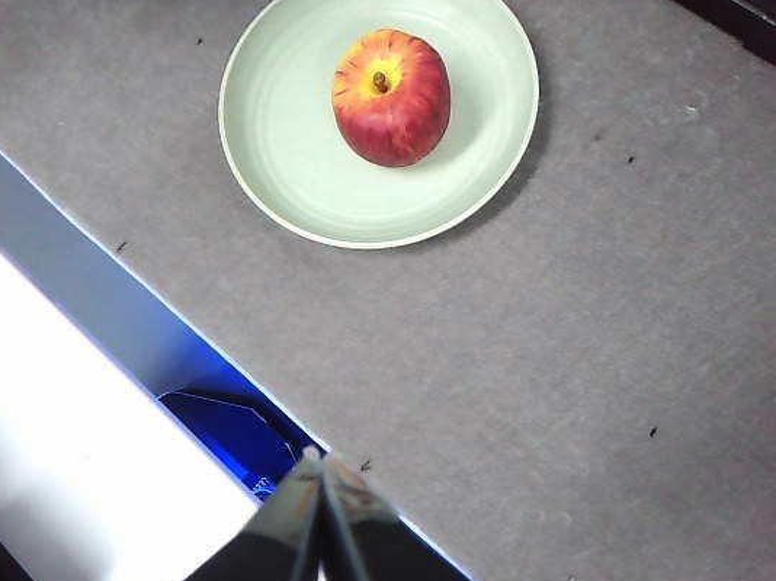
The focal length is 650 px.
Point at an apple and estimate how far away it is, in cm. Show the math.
Pixel: (390, 96)
Endpoints: (332, 97), (449, 97)
Apparent span = 449 - 332 = 117 px
Real span ≈ 6.7 cm
Distance = focal length · real span / apparent span = 650 · 6.7 / 117 = 37.2 cm
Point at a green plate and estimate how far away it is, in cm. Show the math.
Pixel: (289, 157)
Endpoints: (220, 123), (532, 123)
Apparent span = 532 - 220 = 312 px
Real span ≈ 19.8 cm
Distance = focal length · real span / apparent span = 650 · 19.8 / 312 = 41.2 cm
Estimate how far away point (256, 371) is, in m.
0.410
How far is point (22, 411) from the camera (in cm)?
42.0
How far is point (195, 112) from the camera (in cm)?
45.5
